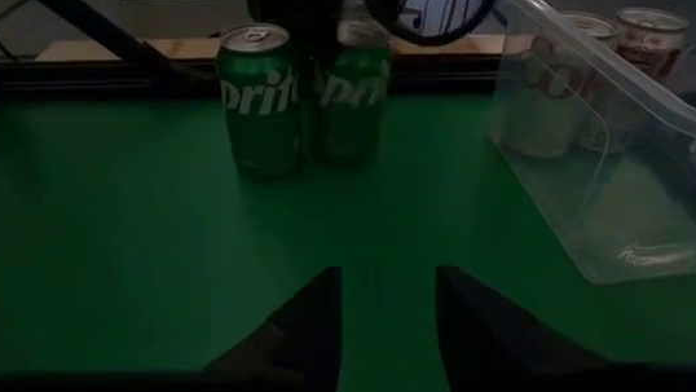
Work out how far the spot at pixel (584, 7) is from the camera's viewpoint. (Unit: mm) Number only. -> 390
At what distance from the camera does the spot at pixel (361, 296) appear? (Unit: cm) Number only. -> 30.0
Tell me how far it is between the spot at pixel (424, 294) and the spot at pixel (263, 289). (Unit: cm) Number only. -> 11.6
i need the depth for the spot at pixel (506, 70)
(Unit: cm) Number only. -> 39.6
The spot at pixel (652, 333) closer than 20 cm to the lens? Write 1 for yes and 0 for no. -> 0
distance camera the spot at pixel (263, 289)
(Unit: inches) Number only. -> 11.9
